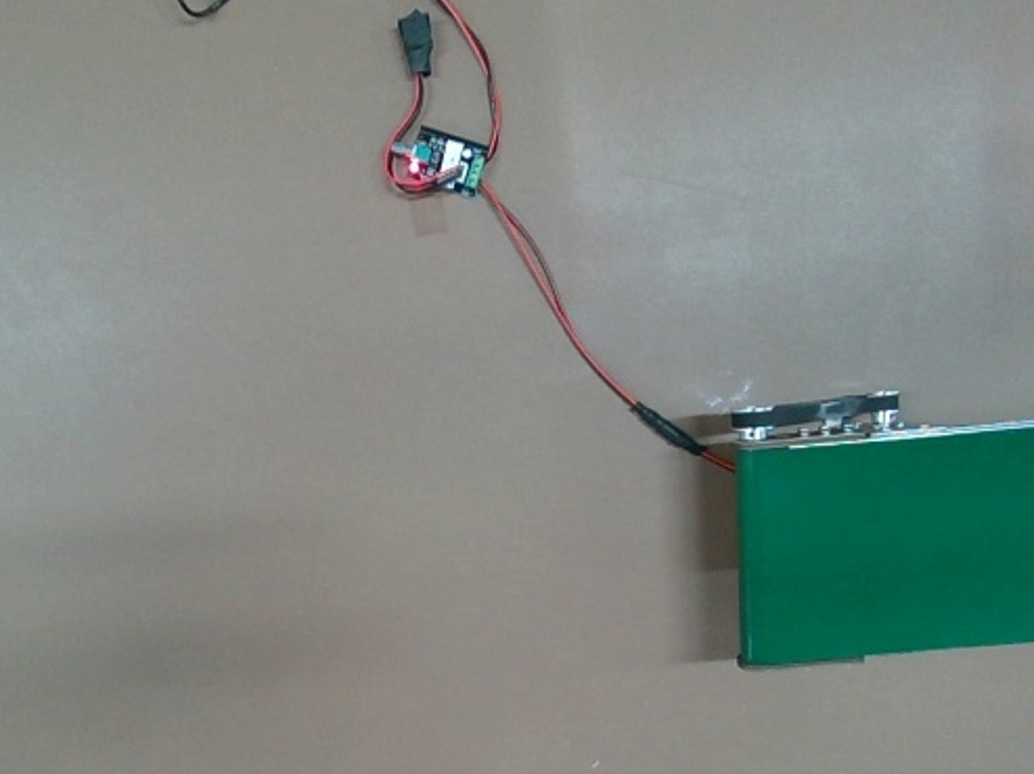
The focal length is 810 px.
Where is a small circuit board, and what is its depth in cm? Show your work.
Position in the image: (442, 151)
Endpoints: (411, 149), (482, 173)
Size in the image = sqrt((482 - 411)**2 + (173 - 149)**2) = 75 px
Physical size ~ 5.1 cm
Depth = focal length * physical size / size in the image = 810 * 5.1 / 75 = 55.1 cm
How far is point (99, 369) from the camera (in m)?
0.592
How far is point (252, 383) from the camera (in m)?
0.592
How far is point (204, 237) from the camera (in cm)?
57.4
